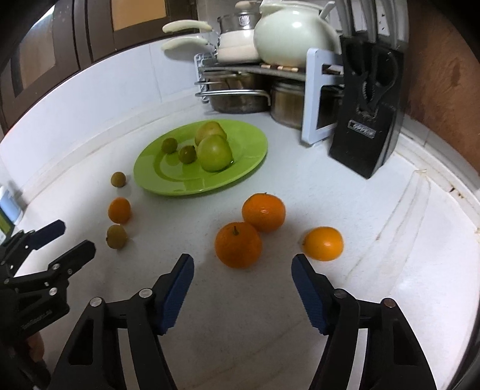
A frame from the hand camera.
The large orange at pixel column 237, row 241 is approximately 4 cm in width.
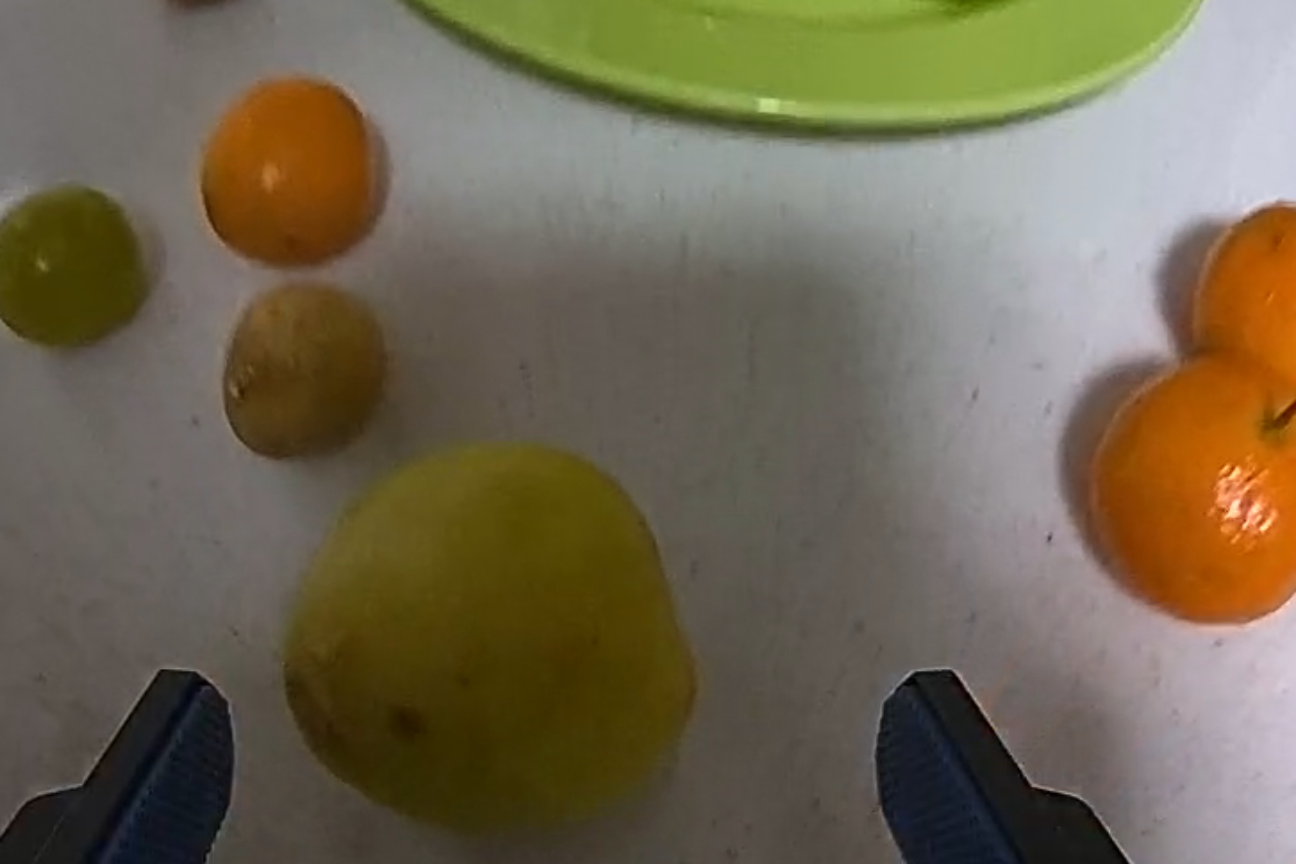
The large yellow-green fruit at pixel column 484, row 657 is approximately 5 cm in width.
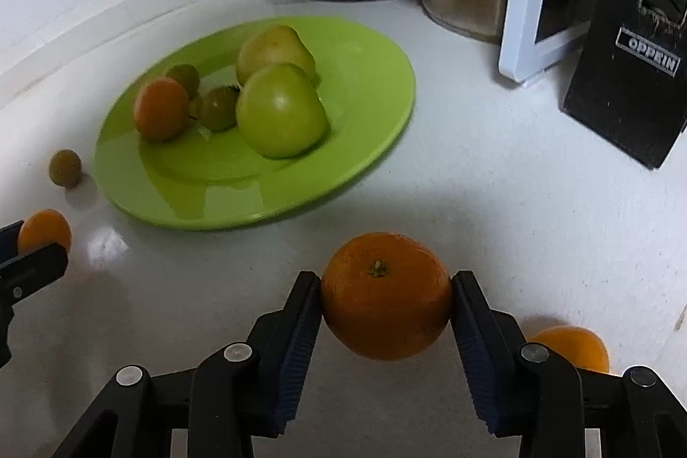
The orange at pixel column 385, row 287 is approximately 4 cm in width.
